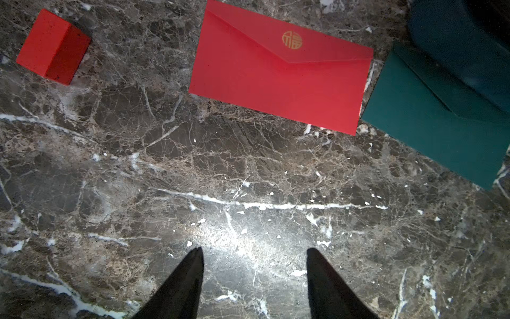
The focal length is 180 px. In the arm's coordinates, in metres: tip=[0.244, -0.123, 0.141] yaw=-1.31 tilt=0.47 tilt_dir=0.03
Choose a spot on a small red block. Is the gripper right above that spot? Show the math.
Small red block: at (52, 46)
Spot straight below the gripper: (238, 196)
Offset right in the picture ~ -0.187 m
Offset up in the picture ~ 0.152 m
Picture right, in the arm's axes = (cos(yaw), sin(yaw)) = (cos(-1.31), sin(-1.31)) = (0.258, -0.966)
Picture up, in the arm's axes = (-sin(yaw), cos(yaw)) = (0.966, 0.258)
Move = offset right * picture right + offset up * picture up = -0.187 * (0.258, -0.966) + 0.152 * (0.966, 0.258) = (0.099, 0.220) m
Goal = tip + move = (0.244, -0.123) + (0.099, 0.220) = (0.343, 0.097) m
Distance to move = sqrt(0.099**2 + 0.220**2) = 0.241 m
Lined up (within 0.02 m)? 0.241 >= 0.02, so no
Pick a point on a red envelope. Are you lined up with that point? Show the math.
Red envelope: at (275, 80)
Spot straight below the gripper: (238, 196)
Offset right in the picture ~ 0.047 m
Offset up in the picture ~ 0.138 m
Picture right, in the arm's axes = (cos(yaw), sin(yaw)) = (cos(-1.31), sin(-1.31)) = (0.258, -0.966)
Picture up, in the arm's axes = (-sin(yaw), cos(yaw)) = (0.966, 0.258)
Move = offset right * picture right + offset up * picture up = 0.047 * (0.258, -0.966) + 0.138 * (0.966, 0.258) = (0.145, -0.010) m
Goal = tip + move = (0.244, -0.123) + (0.145, -0.010) = (0.389, -0.133) m
Distance to move = sqrt(0.145**2 + (-0.010)**2) = 0.145 m
Lined up (within 0.02 m)? 0.145 >= 0.02, so no
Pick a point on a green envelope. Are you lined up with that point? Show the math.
Green envelope: at (430, 129)
Spot straight below the gripper: (238, 196)
Offset right in the picture ~ 0.265 m
Offset up in the picture ~ 0.081 m
Picture right, in the arm's axes = (cos(yaw), sin(yaw)) = (cos(-1.31), sin(-1.31)) = (0.258, -0.966)
Picture up, in the arm's axes = (-sin(yaw), cos(yaw)) = (0.966, 0.258)
Move = offset right * picture right + offset up * picture up = 0.265 * (0.258, -0.966) + 0.081 * (0.966, 0.258) = (0.147, -0.235) m
Goal = tip + move = (0.244, -0.123) + (0.147, -0.235) = (0.391, -0.358) m
Distance to move = sqrt(0.147**2 + (-0.235)**2) = 0.277 m
Lined up (within 0.02 m)? 0.277 >= 0.02, so no
